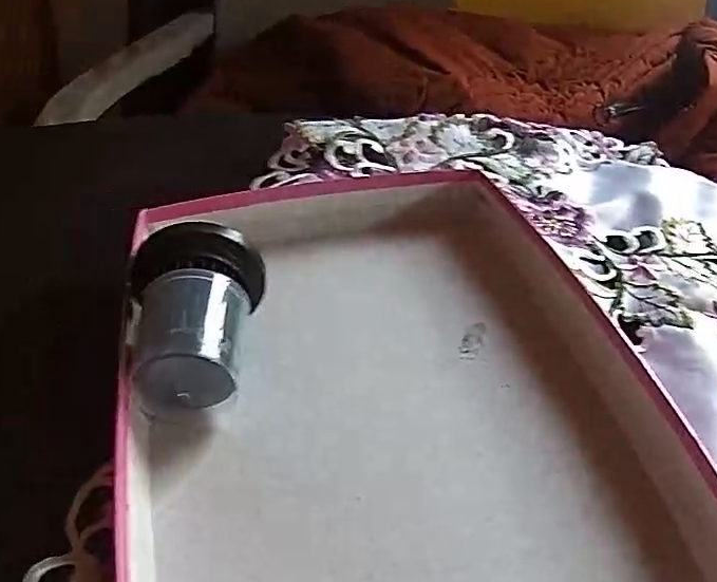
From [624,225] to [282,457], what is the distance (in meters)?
0.286

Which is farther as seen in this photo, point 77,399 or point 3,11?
point 3,11

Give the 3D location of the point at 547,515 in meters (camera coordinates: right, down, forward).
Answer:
(0.067, 0.077, 0.211)

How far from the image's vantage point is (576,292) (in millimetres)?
278

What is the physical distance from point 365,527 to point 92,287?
21.2 centimetres

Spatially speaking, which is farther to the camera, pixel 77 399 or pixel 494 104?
pixel 494 104

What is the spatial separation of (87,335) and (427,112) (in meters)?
0.472

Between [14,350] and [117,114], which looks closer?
[14,350]

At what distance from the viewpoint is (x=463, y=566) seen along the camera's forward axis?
0.640 feet

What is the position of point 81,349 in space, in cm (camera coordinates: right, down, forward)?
(-13.2, 2.3, 29.3)

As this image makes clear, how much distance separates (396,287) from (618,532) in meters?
0.160

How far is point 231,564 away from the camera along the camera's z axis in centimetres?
19.5

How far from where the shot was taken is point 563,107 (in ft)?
2.217

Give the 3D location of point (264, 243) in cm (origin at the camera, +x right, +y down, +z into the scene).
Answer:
(-5.1, -2.7, 35.3)

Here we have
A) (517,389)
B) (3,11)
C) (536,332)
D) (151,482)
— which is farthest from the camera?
(3,11)

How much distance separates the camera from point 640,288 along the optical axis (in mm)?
346

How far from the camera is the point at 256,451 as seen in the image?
0.235 m

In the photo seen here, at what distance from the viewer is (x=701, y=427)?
0.256 meters

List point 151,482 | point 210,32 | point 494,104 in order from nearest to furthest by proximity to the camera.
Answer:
point 151,482 → point 494,104 → point 210,32

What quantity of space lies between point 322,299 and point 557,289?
0.361 feet

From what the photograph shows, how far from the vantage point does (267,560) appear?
19.7cm

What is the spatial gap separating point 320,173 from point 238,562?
0.288m

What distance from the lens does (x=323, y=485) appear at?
0.223 metres
